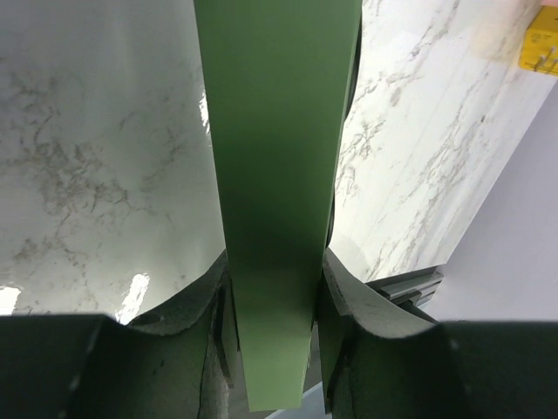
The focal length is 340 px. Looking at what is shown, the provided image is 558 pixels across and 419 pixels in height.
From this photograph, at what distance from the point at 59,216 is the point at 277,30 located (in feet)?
0.312

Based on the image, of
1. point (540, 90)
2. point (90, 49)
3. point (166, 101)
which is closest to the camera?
point (90, 49)

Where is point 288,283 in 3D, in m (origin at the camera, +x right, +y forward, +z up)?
(0.001, 0.108, -0.023)

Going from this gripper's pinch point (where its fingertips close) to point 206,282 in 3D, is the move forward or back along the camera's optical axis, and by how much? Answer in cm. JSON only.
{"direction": "back", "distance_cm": 4.8}

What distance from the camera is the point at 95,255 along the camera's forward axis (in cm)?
12.8

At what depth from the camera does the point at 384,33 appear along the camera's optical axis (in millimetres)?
189

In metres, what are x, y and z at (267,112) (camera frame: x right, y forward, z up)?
(-0.003, 0.071, 0.020)

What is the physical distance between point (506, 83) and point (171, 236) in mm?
445

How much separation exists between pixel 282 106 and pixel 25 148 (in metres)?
0.077

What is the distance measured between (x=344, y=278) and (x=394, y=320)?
3.2cm

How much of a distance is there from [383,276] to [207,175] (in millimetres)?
339

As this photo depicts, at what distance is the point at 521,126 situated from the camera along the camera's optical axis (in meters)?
0.616

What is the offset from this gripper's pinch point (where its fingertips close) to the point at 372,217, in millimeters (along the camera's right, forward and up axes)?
(82, 159, 12)

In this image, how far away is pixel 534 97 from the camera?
578mm

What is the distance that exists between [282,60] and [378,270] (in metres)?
0.371

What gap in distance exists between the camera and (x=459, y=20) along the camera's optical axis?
245mm

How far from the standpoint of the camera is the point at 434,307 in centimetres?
82.6

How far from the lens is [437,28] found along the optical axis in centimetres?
22.9

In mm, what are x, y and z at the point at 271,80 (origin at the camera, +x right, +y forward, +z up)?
(-2, 67, 25)

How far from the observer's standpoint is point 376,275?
0.408m

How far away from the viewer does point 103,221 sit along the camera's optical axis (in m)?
0.124

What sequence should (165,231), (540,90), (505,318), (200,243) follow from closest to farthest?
(165,231)
(200,243)
(540,90)
(505,318)

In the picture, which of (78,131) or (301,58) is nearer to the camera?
(301,58)

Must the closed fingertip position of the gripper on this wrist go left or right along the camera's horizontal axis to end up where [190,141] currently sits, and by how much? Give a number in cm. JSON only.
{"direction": "left", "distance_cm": 3.5}

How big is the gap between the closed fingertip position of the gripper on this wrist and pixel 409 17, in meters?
0.160

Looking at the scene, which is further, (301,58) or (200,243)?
(200,243)

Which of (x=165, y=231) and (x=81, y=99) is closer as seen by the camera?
(x=81, y=99)
